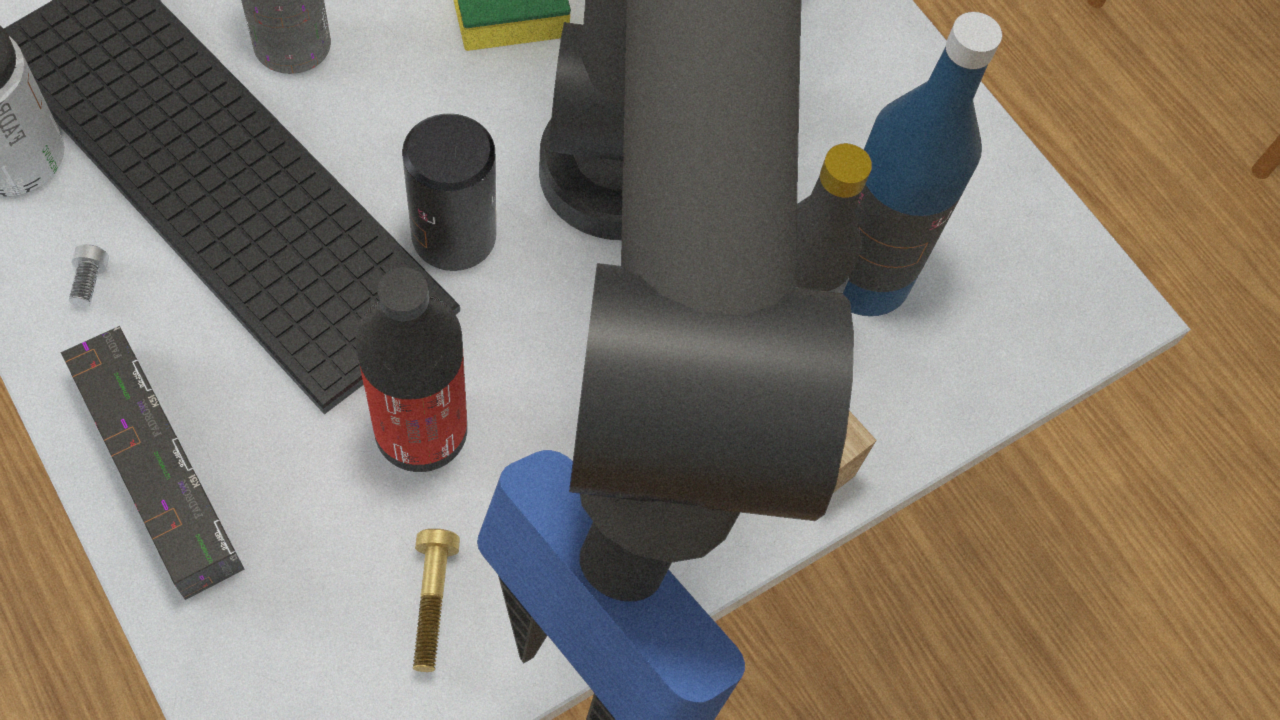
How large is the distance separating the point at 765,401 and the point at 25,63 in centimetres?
72.3

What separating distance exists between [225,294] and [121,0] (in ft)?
0.96

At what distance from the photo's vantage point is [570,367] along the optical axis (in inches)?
42.43

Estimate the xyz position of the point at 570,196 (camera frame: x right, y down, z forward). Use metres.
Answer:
(-0.054, -0.127, 1.103)

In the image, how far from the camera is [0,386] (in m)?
1.85

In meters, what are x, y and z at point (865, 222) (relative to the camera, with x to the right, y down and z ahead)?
(0.161, -0.098, 1.018)

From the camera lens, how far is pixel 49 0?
3.885 ft

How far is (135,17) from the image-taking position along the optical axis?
1167mm

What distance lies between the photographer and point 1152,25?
7.492 feet

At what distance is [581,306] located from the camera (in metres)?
1.10

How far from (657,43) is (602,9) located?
15.24 inches

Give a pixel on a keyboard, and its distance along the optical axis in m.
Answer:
(218, 181), 1.103 m

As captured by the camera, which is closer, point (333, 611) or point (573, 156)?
point (333, 611)

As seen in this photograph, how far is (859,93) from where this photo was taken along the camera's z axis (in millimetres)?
1214

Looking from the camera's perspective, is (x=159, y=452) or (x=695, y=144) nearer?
(x=695, y=144)

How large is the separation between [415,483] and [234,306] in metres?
0.19

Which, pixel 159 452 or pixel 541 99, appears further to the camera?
pixel 541 99

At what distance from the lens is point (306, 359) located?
1043 millimetres
